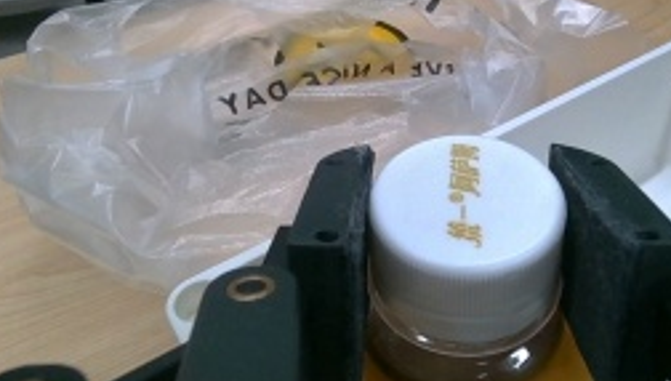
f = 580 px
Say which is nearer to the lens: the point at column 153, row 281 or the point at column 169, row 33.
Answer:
The point at column 153, row 281
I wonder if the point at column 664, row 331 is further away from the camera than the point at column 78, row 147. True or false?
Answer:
False
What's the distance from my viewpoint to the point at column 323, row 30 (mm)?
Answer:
366 millimetres
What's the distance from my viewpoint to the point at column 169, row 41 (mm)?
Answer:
348 millimetres
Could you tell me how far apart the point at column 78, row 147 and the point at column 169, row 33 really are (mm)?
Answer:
126 millimetres
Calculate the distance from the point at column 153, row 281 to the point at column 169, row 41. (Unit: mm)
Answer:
193 millimetres
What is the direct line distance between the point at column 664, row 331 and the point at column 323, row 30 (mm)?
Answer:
323 millimetres
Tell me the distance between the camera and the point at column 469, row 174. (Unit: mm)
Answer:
93 millimetres
